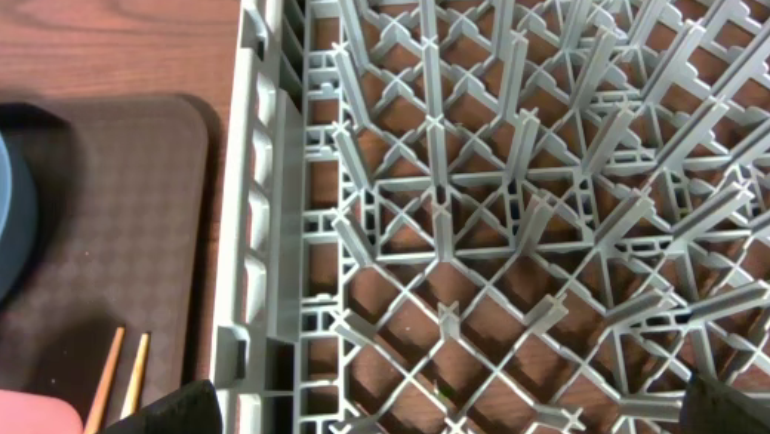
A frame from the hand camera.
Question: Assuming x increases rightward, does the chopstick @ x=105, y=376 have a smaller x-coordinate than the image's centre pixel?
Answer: yes

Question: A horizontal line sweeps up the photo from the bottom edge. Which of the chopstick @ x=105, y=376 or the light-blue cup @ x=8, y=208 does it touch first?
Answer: the chopstick

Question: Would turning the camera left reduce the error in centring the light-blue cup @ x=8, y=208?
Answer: yes

